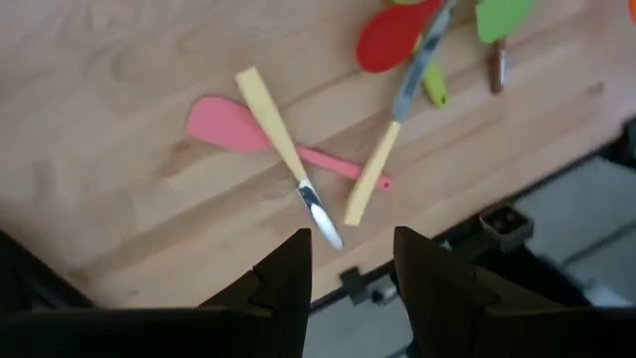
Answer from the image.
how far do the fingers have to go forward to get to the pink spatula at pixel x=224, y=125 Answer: about 164mm
